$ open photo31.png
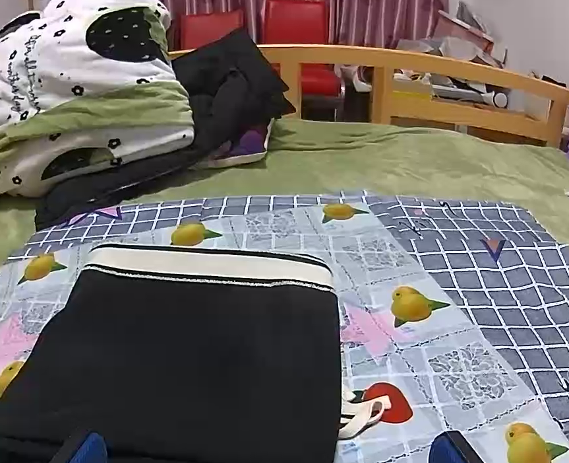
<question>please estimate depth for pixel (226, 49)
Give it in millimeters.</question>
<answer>970 mm</answer>
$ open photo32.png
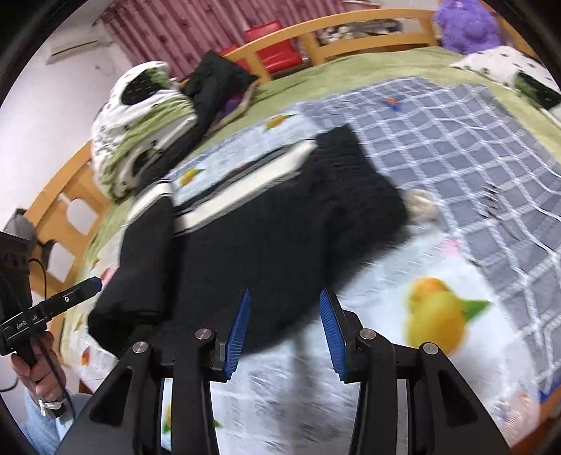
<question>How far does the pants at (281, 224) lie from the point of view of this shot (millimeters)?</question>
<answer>225 mm</answer>
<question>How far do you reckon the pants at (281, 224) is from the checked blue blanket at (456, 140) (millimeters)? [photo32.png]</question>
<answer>276 mm</answer>
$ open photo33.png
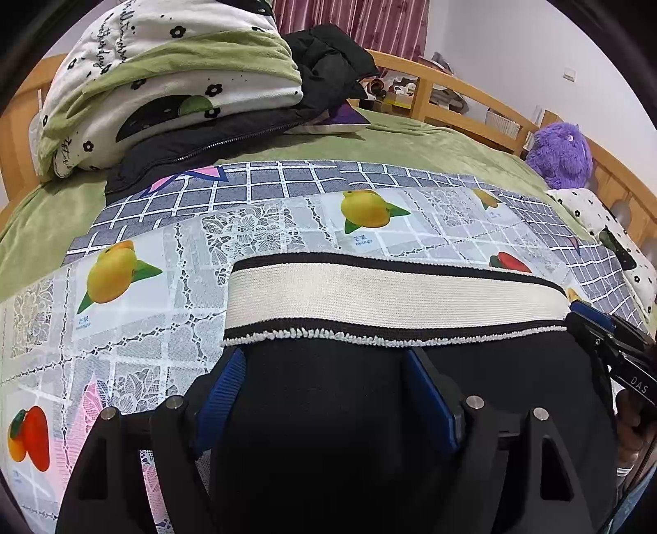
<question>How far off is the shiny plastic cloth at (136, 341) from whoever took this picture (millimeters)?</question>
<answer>133 mm</answer>
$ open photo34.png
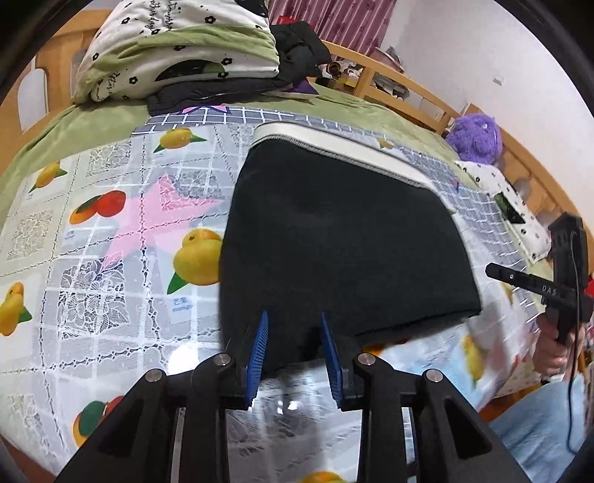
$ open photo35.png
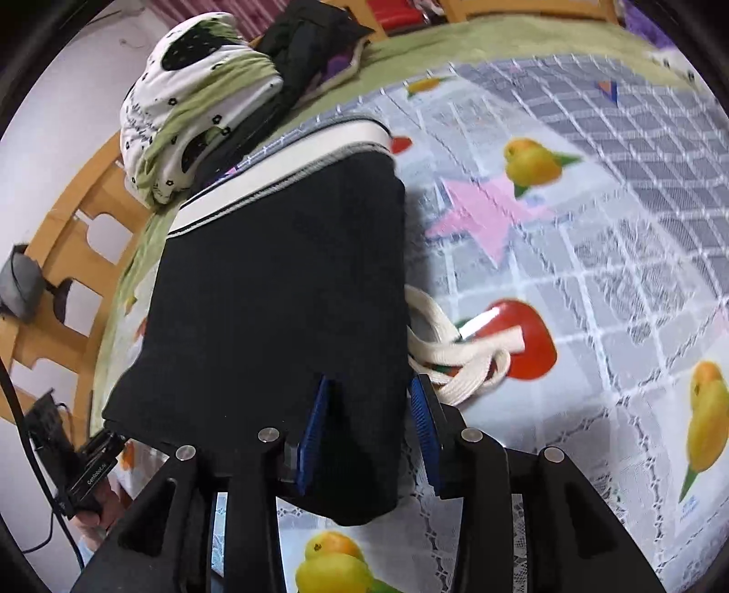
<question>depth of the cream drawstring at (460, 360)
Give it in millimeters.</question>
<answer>152 mm</answer>
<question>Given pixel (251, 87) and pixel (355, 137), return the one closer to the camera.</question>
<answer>pixel (355, 137)</answer>
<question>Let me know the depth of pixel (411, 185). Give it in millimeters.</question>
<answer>236 mm</answer>
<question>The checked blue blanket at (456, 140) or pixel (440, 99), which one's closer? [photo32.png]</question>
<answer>the checked blue blanket at (456, 140)</answer>
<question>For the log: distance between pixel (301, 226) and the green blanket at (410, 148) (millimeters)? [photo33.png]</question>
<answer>444 mm</answer>
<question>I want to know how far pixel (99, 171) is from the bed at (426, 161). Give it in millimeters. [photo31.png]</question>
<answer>764 mm</answer>
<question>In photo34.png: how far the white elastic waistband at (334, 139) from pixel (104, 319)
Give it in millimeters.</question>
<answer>330 mm</answer>
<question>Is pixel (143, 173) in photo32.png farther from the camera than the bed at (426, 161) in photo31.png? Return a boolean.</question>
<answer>false</answer>
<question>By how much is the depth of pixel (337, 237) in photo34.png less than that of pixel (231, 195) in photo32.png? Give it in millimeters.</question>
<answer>91 mm</answer>
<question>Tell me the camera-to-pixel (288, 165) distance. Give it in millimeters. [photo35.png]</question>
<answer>208 mm</answer>
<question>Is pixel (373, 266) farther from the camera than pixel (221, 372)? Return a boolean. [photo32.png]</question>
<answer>true</answer>
